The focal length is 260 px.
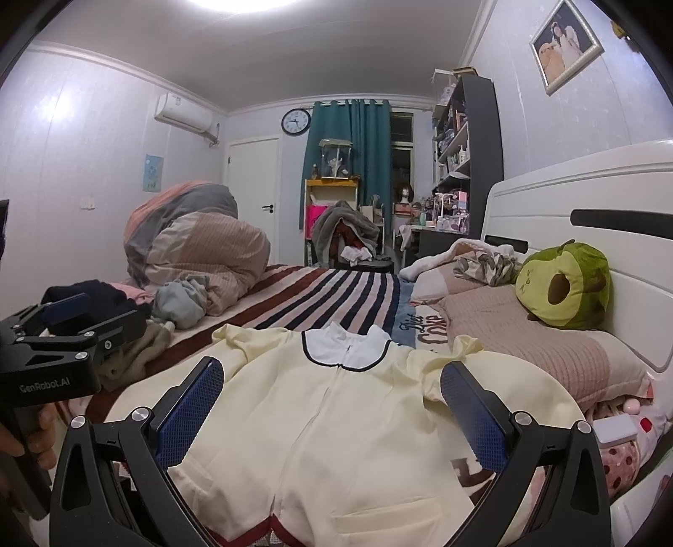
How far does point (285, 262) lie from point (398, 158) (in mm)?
2021

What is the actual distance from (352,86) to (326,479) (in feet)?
11.74

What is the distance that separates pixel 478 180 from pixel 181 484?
74.16 inches

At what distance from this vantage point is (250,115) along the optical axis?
3.09m

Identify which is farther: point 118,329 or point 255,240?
point 255,240

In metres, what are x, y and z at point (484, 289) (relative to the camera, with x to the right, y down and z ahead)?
(0.519, 0.013, 0.765)

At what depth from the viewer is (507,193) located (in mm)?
1085

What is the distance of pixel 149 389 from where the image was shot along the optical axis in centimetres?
34.4

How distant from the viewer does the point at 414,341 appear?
0.65 metres

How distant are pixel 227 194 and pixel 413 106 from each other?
2925 millimetres

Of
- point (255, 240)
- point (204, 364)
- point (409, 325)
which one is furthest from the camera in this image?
point (255, 240)

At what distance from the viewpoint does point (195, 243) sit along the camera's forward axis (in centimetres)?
80.7

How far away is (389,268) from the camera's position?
7.423 feet

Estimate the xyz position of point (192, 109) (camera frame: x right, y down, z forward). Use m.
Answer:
(-1.678, -2.153, 2.275)

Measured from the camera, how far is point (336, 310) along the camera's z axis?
88.3 centimetres

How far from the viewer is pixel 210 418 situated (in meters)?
0.32

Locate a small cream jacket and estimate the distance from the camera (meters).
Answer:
(349, 421), 0.339 meters

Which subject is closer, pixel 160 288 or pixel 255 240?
pixel 160 288
